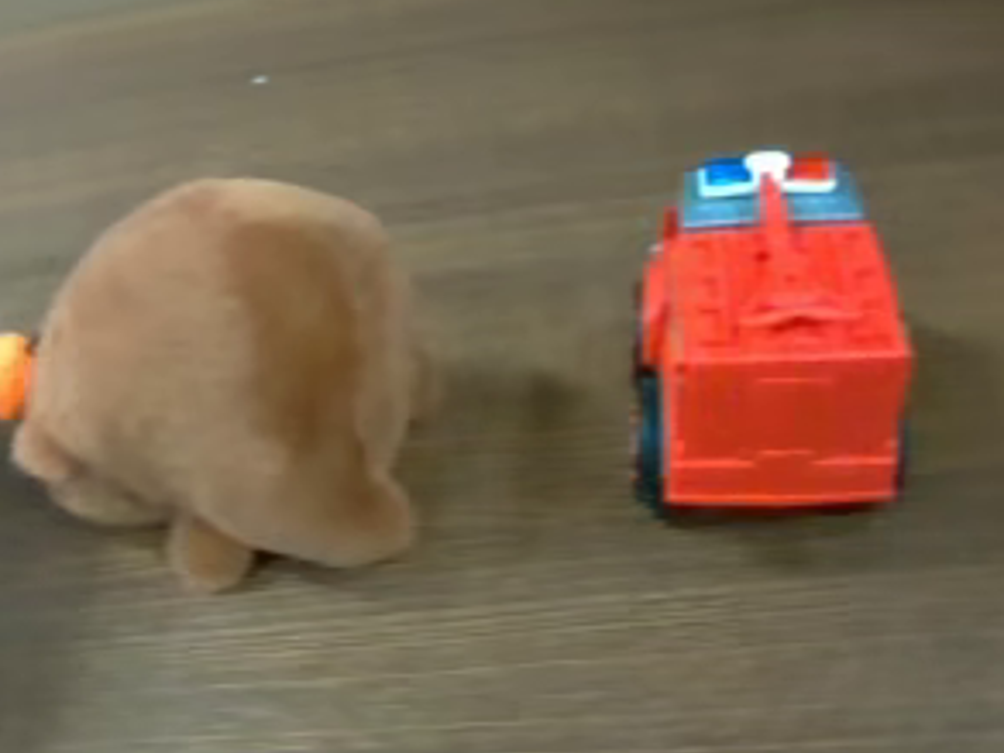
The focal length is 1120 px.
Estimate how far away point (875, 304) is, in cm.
23.7
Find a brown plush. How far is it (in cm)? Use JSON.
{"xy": [228, 390], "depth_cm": 25.8}
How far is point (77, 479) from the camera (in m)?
0.293
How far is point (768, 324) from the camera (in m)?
0.237
